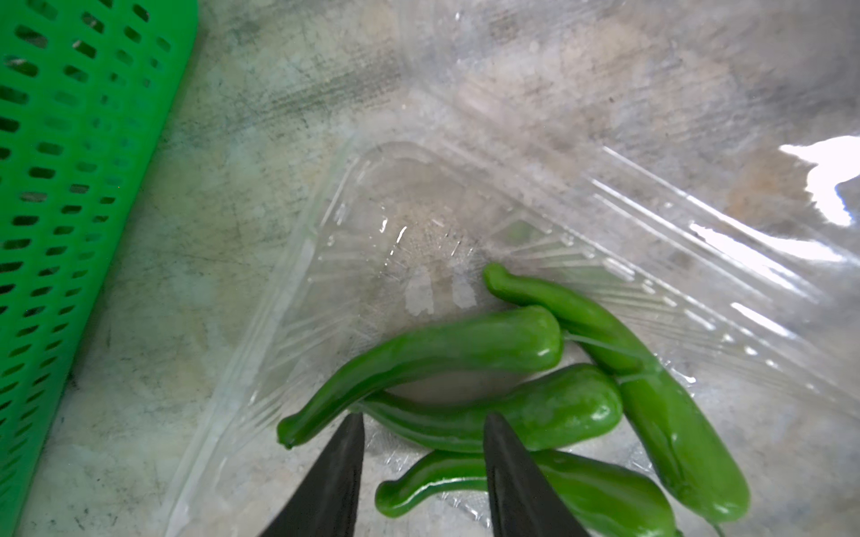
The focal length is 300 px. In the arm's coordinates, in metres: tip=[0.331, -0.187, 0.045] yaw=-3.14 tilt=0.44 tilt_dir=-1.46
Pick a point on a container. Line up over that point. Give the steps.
Container: at (482, 170)
Spot straight below the gripper: (430, 385)
Offset right in the image ≈ 0.021 m
Offset up in the image ≈ 0.085 m
Image right, in the arm's axes = (cos(yaw), sin(yaw)) = (cos(-3.14), sin(-3.14)) = (-1.000, -0.002)
Image up, in the arm's axes = (-sin(yaw), cos(yaw)) = (0.002, -1.000)
Move = offset right × image right + offset up × image up = 0.021 × (-1.000, -0.002) + 0.085 × (0.002, -1.000) = (-0.021, -0.085) m
Goal = tip + move = (0.331, -0.187) + (-0.021, -0.085) = (0.310, -0.272) m
Distance to move = √((-0.021)² + (-0.085)²) = 0.088 m
Lined up to begin with (within 0.02 m)? 0.088 ≥ 0.02, so no
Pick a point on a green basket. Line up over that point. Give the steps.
Green basket: at (94, 58)
Spot straight below the gripper: (430, 385)
Offset right in the image ≈ -0.104 m
Offset up in the image ≈ 0.111 m
Image right, in the arm's axes = (cos(yaw), sin(yaw)) = (cos(-3.14), sin(-3.14)) = (-1.000, -0.002)
Image up, in the arm's axes = (-sin(yaw), cos(yaw)) = (0.002, -1.000)
Move = offset right × image right + offset up × image up = -0.104 × (-1.000, -0.002) + 0.111 × (0.002, -1.000) = (0.104, -0.111) m
Goal = tip + move = (0.331, -0.187) + (0.104, -0.111) = (0.435, -0.298) m
Distance to move = √(0.104² + (-0.111)²) = 0.152 m
Lined up to begin with (within 0.02 m)? 0.152 ≥ 0.02, so no
